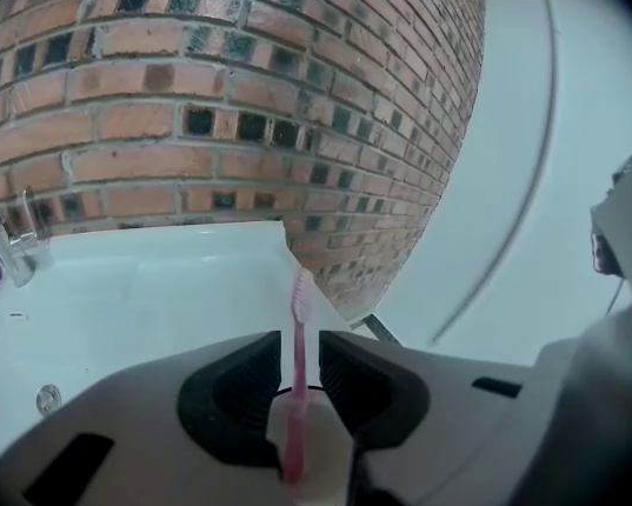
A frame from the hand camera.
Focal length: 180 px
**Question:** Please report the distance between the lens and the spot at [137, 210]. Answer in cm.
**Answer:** 20.2 cm

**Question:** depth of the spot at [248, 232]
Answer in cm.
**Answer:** 32.7 cm

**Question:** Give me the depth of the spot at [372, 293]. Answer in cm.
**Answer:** 101.1 cm

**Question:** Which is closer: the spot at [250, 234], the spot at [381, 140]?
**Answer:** The spot at [250, 234]

